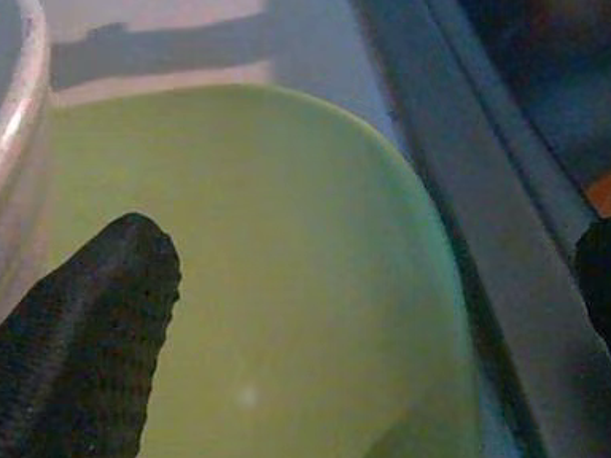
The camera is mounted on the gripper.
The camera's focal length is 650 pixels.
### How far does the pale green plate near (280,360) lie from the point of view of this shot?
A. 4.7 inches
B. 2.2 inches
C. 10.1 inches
A. 4.7 inches

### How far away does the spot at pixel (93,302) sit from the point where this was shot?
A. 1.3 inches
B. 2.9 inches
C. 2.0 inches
B. 2.9 inches

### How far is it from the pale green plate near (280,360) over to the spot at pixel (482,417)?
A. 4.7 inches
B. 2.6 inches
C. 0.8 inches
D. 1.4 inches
D. 1.4 inches

